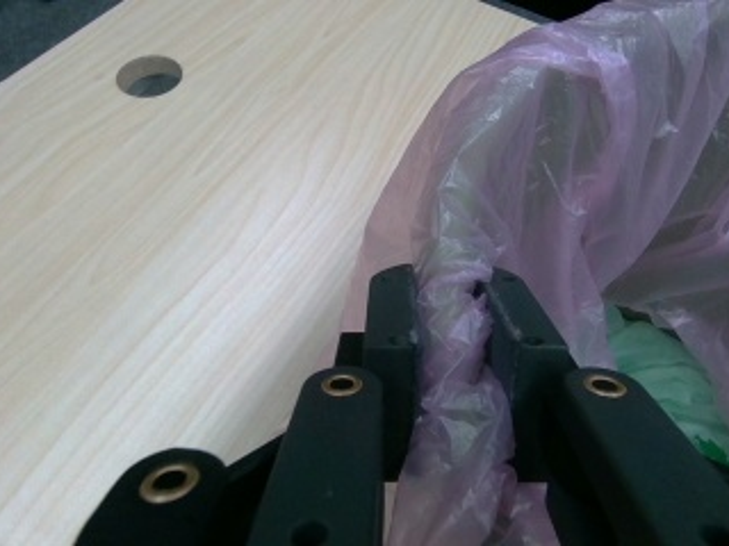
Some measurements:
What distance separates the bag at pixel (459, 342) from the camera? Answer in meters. 0.09 m
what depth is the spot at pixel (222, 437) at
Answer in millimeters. 266 mm
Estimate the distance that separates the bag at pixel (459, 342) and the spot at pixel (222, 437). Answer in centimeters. 21 cm
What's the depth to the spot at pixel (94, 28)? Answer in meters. 0.43 m
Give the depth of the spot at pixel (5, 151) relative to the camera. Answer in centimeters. 36 cm
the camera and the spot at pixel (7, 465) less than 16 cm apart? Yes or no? no
